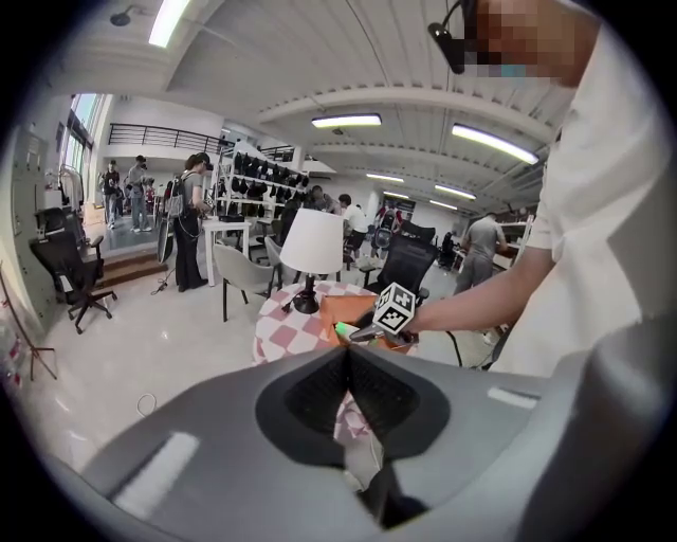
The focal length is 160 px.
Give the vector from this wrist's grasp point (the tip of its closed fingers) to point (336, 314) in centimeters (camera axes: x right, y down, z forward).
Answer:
(-1.8, 9.2, 39.1)

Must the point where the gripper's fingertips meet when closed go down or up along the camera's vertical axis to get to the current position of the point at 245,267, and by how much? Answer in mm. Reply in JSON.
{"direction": "up", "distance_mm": 69}

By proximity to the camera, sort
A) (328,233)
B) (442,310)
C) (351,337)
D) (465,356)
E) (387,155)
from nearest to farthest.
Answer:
(442,310) < (351,337) < (328,233) < (465,356) < (387,155)

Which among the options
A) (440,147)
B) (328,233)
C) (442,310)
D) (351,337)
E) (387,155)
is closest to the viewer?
(442,310)

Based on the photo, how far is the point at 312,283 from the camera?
1.912ft

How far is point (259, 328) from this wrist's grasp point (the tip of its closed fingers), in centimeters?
45.7

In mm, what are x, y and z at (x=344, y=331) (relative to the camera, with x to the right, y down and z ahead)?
(12, 180, 443)

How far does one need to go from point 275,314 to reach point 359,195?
16.694 feet

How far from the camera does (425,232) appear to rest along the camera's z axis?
4.834 feet

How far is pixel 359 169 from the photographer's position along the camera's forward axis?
14.404 ft

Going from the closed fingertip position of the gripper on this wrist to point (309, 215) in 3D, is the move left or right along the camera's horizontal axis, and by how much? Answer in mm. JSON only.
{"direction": "left", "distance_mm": 101}

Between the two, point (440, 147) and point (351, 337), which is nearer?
point (351, 337)

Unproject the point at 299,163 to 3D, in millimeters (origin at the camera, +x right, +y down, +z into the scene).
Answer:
(-1055, -2796, 3687)

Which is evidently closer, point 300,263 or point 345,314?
point 300,263

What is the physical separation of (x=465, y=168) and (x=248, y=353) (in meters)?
4.774

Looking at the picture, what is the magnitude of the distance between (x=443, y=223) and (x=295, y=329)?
218.92 inches

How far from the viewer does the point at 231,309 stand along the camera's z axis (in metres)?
1.423

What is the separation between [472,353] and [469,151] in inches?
132.68

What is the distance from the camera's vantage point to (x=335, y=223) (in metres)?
0.500

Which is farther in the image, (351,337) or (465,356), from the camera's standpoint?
(465,356)

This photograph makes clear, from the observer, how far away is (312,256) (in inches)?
18.13

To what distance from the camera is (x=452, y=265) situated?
4418 millimetres

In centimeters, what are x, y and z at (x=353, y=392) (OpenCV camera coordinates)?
(1.0, 9.0, 10.0)

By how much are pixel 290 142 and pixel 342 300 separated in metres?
4.209

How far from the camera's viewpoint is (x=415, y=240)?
1.529 meters

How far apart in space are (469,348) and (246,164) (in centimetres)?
432.9

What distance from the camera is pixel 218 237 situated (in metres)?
2.184
